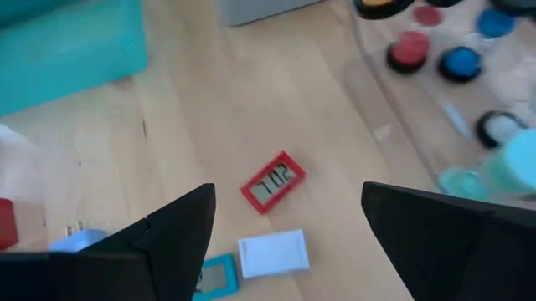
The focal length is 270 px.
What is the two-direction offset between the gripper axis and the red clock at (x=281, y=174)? 0.4 cm to the right, 6.8 cm down
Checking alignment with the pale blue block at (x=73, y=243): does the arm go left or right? Left
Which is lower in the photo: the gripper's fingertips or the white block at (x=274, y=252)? The white block at (x=274, y=252)
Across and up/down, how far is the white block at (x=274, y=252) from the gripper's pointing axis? 0.4 cm to the left, 12.2 cm down
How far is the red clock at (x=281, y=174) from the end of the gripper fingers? 17.3 cm
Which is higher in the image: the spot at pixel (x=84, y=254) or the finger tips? The finger tips
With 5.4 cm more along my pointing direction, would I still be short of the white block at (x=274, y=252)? Yes
